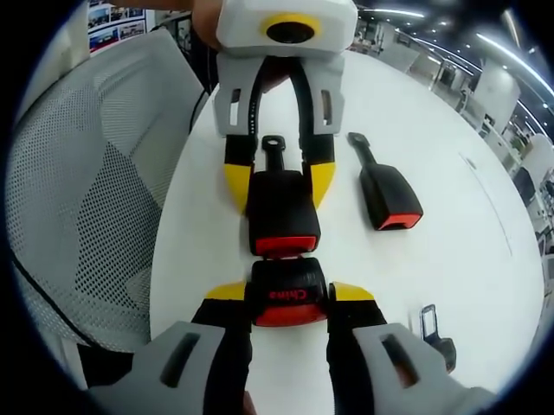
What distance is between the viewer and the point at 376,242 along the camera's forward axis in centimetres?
15.5

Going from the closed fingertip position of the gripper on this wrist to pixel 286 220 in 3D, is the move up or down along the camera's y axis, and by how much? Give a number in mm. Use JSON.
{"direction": "up", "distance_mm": 52}

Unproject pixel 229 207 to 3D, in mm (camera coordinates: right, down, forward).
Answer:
(-49, 0, 167)

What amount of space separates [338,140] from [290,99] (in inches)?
5.87

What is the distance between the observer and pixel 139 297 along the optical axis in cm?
11.3

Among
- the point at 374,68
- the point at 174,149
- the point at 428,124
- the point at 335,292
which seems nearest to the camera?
the point at 335,292

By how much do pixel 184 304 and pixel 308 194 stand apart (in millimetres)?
134

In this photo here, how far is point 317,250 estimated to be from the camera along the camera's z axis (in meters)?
0.148

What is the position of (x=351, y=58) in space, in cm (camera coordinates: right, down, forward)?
(41.7, -89.5, 77.9)

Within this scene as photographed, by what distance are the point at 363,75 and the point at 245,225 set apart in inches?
30.02

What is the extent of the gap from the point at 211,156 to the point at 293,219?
140mm

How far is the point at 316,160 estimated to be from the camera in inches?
5.54

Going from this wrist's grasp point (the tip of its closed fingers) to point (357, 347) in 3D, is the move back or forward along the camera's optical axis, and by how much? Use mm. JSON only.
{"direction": "back", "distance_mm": 78}

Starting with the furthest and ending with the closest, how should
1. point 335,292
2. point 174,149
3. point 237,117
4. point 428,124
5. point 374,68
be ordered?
point 374,68 > point 428,124 > point 174,149 > point 237,117 > point 335,292

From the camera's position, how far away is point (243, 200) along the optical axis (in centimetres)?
14.9

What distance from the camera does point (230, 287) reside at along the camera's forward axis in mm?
95

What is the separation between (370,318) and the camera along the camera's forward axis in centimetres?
6.4

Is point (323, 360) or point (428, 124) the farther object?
point (428, 124)

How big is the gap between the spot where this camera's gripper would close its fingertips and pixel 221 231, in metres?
0.075

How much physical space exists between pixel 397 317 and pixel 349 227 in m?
0.097

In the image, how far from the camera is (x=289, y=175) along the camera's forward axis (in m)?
0.158

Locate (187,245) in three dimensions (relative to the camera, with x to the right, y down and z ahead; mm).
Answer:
(-82, 34, 141)

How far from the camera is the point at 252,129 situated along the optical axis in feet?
0.407

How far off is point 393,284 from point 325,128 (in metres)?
0.144

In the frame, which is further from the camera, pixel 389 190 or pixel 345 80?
pixel 345 80

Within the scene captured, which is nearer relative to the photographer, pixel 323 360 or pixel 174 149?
pixel 323 360

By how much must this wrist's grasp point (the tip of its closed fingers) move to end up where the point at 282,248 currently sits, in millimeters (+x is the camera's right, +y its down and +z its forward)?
(-4, -32, 5)
